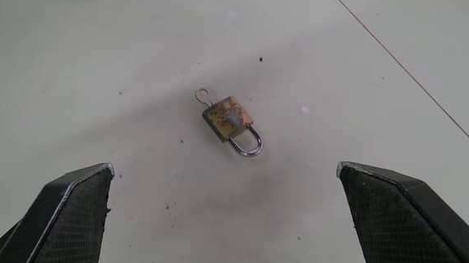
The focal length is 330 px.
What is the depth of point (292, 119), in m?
0.211
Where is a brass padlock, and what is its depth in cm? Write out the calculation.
Position in the image: (226, 117)
Opposite edges: (214, 132), (244, 109)
Size in the image = √((244 - 214)² + (132 - 109)²) = 38 px
Physical size ≈ 2.4 cm
Depth = focal length · physical size / size in the image = 330 · 2.4 / 38 = 20.8 cm
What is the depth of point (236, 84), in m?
0.221
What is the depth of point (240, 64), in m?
0.229
